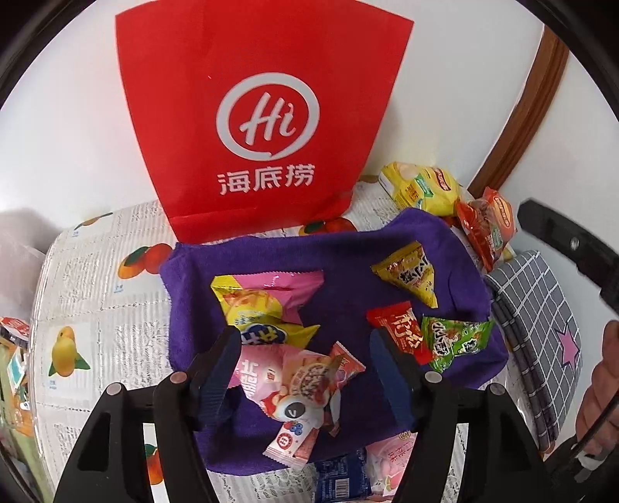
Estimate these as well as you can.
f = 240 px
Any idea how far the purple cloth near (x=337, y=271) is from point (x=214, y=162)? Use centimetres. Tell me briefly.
About 17 centimetres, straight-line.

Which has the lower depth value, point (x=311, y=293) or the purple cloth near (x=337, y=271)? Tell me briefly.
Point (x=311, y=293), I think.

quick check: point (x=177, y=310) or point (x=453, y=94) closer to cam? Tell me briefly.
It looks like point (x=177, y=310) is nearer.

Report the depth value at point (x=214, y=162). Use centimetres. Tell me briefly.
Approximately 18 centimetres.

